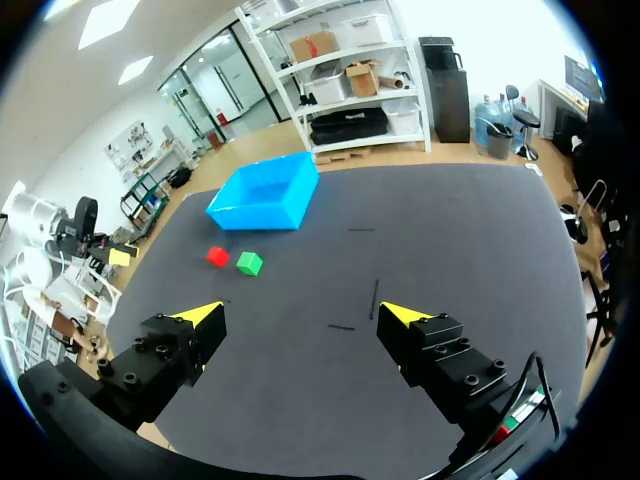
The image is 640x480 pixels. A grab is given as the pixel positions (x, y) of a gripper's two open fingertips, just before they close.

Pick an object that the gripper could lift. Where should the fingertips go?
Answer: [[212, 268], [228, 248]]

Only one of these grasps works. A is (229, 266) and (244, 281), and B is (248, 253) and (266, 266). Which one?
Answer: B

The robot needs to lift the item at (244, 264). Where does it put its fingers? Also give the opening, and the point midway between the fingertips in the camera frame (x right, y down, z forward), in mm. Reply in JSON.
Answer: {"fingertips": [[242, 284], [257, 249]], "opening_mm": 76, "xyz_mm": [-108, 61, 376]}

